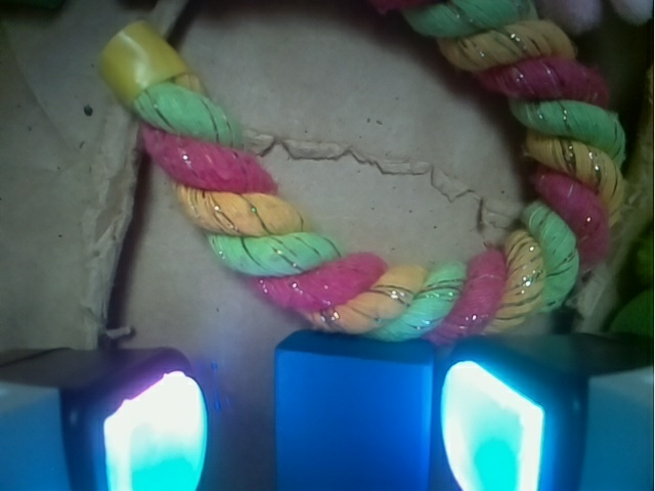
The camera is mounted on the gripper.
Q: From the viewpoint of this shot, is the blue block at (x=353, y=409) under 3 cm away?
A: no
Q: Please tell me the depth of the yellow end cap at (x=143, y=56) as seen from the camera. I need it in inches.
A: about 2.2 in
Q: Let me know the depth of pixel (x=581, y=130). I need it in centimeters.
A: about 6.2 cm
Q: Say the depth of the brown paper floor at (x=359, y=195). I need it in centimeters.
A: about 7.7 cm
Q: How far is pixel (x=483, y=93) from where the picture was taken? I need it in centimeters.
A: about 7.7 cm
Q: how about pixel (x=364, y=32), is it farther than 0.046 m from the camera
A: yes
